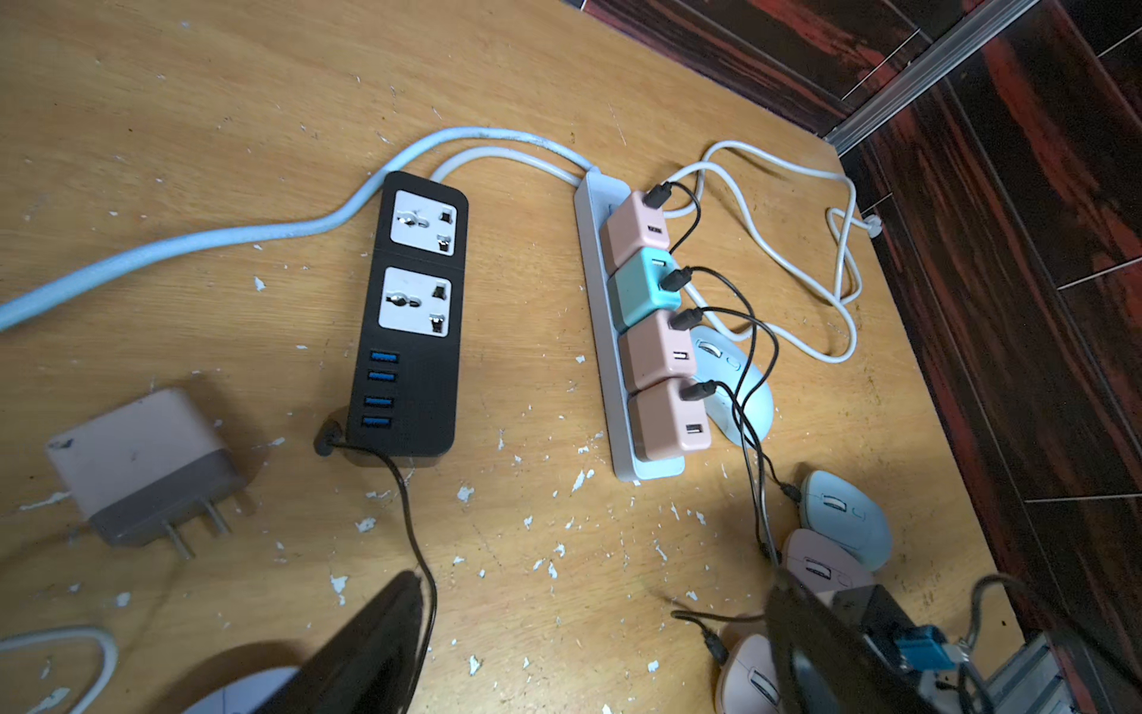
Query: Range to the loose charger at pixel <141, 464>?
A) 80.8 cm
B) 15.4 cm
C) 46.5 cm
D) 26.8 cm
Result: B)
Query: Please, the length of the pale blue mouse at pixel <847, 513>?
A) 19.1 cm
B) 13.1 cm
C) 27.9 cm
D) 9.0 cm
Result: D)
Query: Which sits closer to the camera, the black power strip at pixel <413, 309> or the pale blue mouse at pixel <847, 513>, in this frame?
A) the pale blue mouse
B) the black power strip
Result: B)
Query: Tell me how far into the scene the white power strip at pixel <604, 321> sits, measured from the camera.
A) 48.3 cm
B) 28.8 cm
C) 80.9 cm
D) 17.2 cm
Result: B)
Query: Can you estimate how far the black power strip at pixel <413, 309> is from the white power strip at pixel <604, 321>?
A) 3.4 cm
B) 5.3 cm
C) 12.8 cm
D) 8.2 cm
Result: C)
